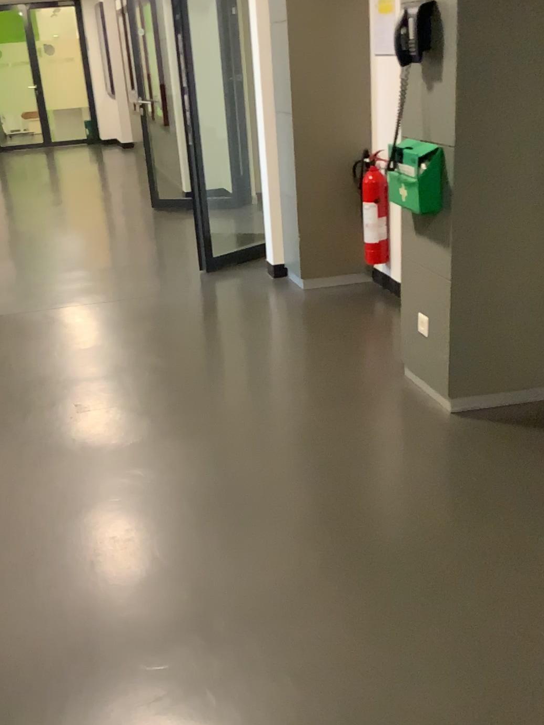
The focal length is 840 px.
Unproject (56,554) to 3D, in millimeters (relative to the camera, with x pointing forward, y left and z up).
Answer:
(2696, 702, -627)

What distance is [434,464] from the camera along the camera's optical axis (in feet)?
10.2

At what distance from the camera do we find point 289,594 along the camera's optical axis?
2422mm

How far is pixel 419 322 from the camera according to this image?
3694 mm

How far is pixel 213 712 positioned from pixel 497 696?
68 centimetres

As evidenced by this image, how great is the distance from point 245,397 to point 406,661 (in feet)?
6.12

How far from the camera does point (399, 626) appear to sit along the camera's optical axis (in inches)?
88.6

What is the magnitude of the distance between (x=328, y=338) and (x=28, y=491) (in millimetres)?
1925

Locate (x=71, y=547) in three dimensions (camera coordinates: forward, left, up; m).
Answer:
(2.74, 0.66, -0.61)

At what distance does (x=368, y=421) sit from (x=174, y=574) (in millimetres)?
1242

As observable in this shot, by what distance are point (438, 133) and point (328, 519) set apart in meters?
1.57

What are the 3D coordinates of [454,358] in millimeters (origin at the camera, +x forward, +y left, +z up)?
(3413, -744, 18)

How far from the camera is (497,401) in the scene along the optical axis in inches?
138

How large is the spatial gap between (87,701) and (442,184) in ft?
7.33

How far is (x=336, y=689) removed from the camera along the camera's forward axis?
2.04 metres

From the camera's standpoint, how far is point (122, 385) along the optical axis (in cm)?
405

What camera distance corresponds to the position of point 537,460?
3.09 meters

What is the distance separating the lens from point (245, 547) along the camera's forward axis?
267 cm
